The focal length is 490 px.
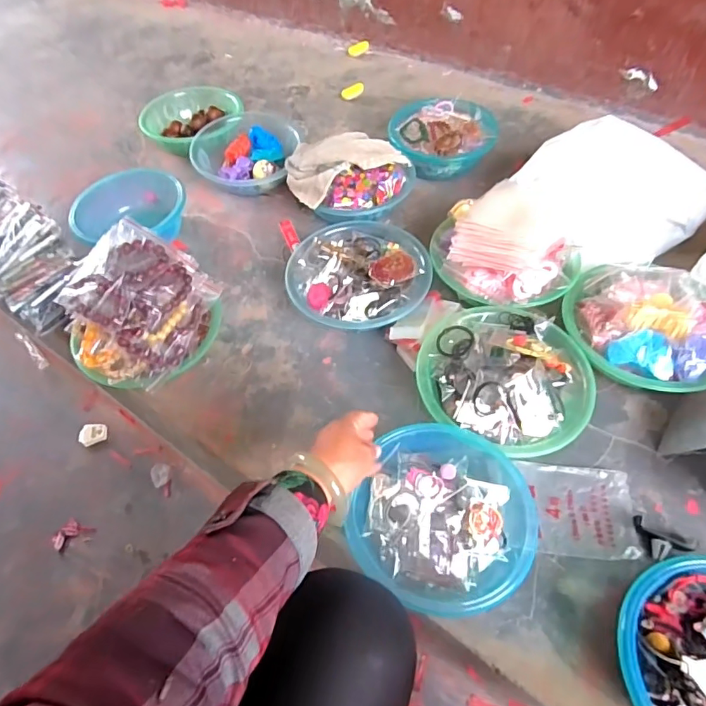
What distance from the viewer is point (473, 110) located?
108.5 cm

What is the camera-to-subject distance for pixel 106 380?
712 mm

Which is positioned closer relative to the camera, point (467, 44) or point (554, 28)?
point (554, 28)

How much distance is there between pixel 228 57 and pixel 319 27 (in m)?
0.288

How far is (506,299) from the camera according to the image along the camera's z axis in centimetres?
78.1

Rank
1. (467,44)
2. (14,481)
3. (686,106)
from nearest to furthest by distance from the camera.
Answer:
(14,481) → (686,106) → (467,44)

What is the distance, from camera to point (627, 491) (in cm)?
67.0

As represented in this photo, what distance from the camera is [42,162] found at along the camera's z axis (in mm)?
1158

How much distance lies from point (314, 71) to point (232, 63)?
10.03 inches

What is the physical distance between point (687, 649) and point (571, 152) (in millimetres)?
836

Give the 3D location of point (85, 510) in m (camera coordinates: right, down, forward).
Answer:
(-0.482, 0.283, 0.848)

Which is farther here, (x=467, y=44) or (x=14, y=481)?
(x=467, y=44)

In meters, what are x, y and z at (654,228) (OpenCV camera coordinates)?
(0.552, -0.227, 0.941)

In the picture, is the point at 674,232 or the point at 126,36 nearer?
the point at 674,232

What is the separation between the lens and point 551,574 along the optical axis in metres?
0.620

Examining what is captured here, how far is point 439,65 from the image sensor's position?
1.368m

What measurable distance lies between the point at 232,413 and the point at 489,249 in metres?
0.473

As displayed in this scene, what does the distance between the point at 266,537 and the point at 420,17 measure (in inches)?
55.51

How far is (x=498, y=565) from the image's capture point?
23.10 inches

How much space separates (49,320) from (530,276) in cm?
81.5

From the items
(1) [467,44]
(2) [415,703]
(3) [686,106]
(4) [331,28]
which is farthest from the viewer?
(4) [331,28]

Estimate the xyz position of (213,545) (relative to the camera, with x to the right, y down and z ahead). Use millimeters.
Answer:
(-101, 139, 344)

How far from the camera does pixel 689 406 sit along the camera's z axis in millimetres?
723
